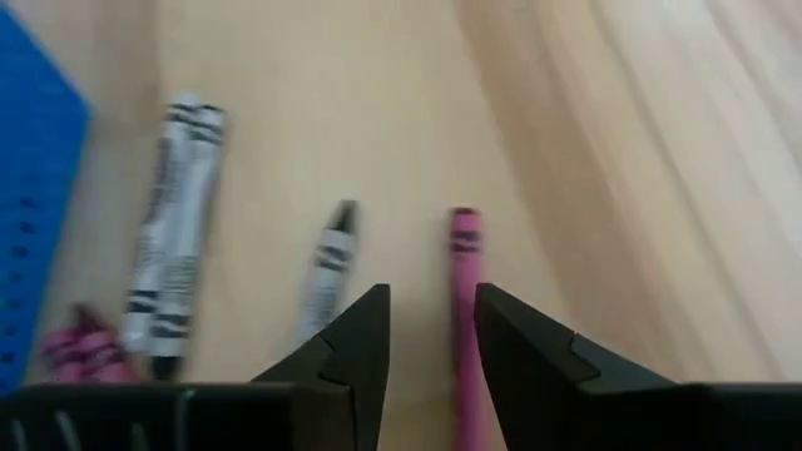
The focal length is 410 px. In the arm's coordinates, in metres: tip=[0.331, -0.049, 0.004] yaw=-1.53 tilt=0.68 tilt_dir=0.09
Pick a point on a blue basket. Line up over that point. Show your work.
Blue basket: at (43, 108)
Going straight down, the gripper lands at: (433, 304)
Error right in the picture ≈ -0.111 m
Error up in the picture ≈ 0.052 m
Picture right, in the arm's axes = (cos(yaw), sin(yaw)) = (cos(-1.53), sin(-1.53)) = (0.041, -0.999)
Picture up, in the arm's axes = (-sin(yaw), cos(yaw)) = (0.999, 0.041)
Move = error right × picture right + error up × picture up = -0.111 × (0.041, -0.999) + 0.052 × (0.999, 0.041) = (0.047, 0.113) m
Goal = tip + move = (0.331, -0.049) + (0.047, 0.113) = (0.378, 0.064) m
Distance to move = √(0.047² + 0.113²) = 0.122 m
Lined up before moving (within 0.02 m)? 0.122 ≥ 0.02, so no
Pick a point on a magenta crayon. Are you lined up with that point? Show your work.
Magenta crayon: at (63, 356)
Going straight down, the gripper lands at: (433, 304)
Error right in the picture ≈ -0.105 m
Error up in the picture ≈ -0.016 m
Picture right, in the arm's axes = (cos(yaw), sin(yaw)) = (cos(-1.53), sin(-1.53)) = (0.041, -0.999)
Picture up, in the arm's axes = (-sin(yaw), cos(yaw)) = (0.999, 0.041)
Move = error right × picture right + error up × picture up = -0.105 × (0.041, -0.999) + (-0.016) × (0.999, 0.041) = (-0.020, 0.104) m
Goal = tip + move = (0.331, -0.049) + (-0.020, 0.104) = (0.311, 0.055) m
Distance to move = √((-0.020)² + 0.104²) = 0.106 m
Lined up (within 0.02 m)? 0.106 ≥ 0.02, so no
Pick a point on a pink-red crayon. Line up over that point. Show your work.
Pink-red crayon: at (109, 370)
Going straight down, the gripper lands at: (433, 304)
Error right in the picture ≈ -0.091 m
Error up in the picture ≈ -0.019 m
Picture right, in the arm's axes = (cos(yaw), sin(yaw)) = (cos(-1.53), sin(-1.53)) = (0.041, -0.999)
Picture up, in the arm's axes = (-sin(yaw), cos(yaw)) = (0.999, 0.041)
Move = error right × picture right + error up × picture up = -0.091 × (0.041, -0.999) + (-0.019) × (0.999, 0.041) = (-0.023, 0.090) m
Goal = tip + move = (0.331, -0.049) + (-0.023, 0.090) = (0.308, 0.041) m
Distance to move = √((-0.023)² + 0.090²) = 0.093 m
Lined up before moving (within 0.02 m)? 0.093 ≥ 0.02, so no
